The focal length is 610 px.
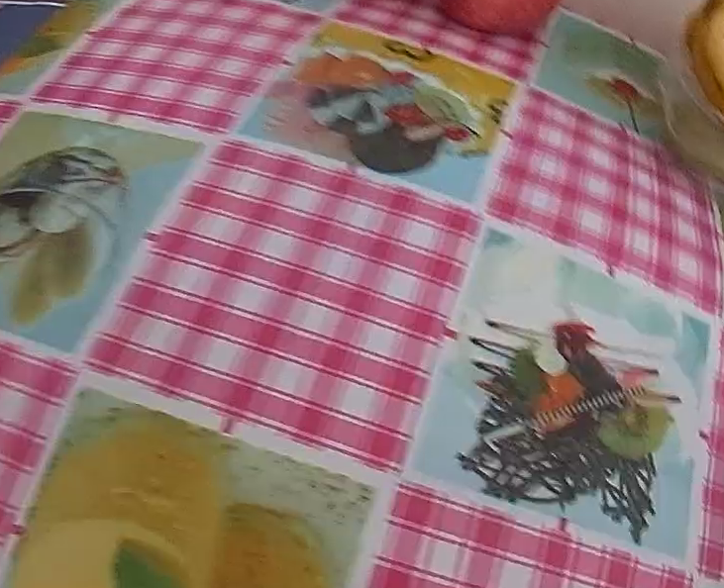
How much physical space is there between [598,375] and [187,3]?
1.012ft

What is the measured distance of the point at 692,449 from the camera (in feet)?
0.703

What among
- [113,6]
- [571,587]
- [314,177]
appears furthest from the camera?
[113,6]

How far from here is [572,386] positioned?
22.2 cm

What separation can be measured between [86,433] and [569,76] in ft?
1.059

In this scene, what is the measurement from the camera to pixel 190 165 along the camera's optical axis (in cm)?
25.7

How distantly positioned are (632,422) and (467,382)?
0.069 metres

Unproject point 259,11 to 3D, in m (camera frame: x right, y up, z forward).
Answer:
(-0.063, 0.170, 0.329)

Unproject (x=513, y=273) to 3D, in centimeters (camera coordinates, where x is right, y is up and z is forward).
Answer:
(6.1, 0.9, 24.5)

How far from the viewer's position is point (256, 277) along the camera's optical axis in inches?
9.06

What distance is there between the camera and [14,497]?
6.83 inches

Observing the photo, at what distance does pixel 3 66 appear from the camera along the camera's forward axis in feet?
0.967

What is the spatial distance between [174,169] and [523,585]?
217 millimetres

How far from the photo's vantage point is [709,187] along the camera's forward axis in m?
0.313

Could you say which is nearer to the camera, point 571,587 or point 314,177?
point 571,587

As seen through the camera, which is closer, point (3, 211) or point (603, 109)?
point (3, 211)

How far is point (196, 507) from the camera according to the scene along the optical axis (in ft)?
0.592
